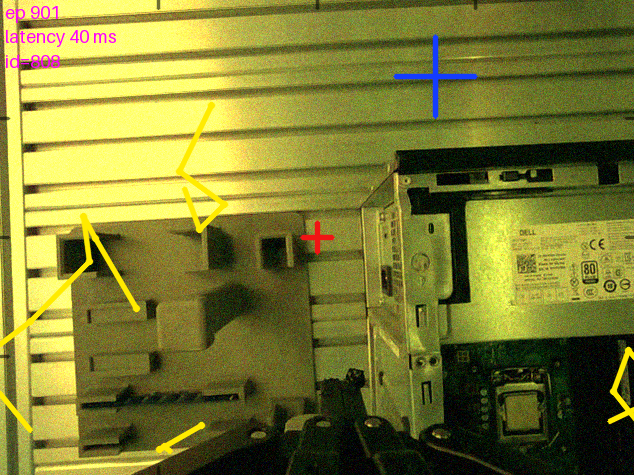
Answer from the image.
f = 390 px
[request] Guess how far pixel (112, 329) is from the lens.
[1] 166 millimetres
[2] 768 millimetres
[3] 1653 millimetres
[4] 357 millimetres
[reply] 4
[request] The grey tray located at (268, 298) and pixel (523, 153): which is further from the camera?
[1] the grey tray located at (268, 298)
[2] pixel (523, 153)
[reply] 1
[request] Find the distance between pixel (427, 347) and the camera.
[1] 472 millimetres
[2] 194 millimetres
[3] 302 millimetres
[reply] 2
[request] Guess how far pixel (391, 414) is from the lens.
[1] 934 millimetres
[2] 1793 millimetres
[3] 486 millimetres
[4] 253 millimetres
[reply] 4
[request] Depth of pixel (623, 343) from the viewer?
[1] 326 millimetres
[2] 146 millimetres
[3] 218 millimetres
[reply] 1
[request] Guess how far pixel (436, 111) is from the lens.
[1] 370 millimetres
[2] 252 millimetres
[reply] 1
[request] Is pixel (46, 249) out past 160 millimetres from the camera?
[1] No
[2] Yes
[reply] 2
